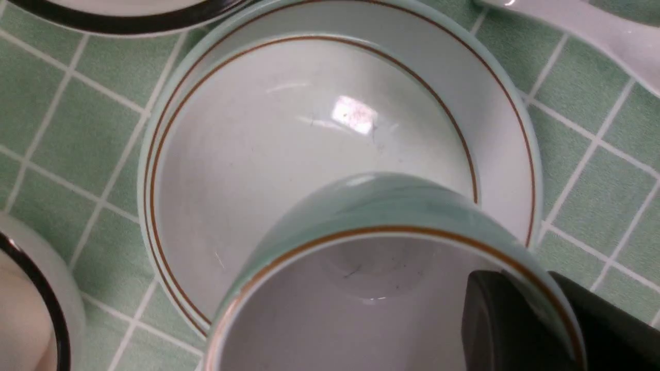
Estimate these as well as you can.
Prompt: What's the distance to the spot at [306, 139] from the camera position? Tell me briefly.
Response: The range from the camera to the spot at [306, 139] is 21.3 cm.

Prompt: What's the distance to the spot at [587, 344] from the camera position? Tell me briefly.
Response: The range from the camera to the spot at [587, 344] is 8.8 cm.

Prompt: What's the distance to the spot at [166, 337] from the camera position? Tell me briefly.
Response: The range from the camera to the spot at [166, 337] is 23.1 cm.

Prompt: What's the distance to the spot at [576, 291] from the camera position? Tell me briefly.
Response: The range from the camera to the spot at [576, 291] is 9.8 cm.

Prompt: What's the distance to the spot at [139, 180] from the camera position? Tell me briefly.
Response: The range from the camera to the spot at [139, 180] is 20.3 cm.

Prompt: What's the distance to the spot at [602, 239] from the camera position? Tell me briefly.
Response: The range from the camera to the spot at [602, 239] is 23.1 cm.

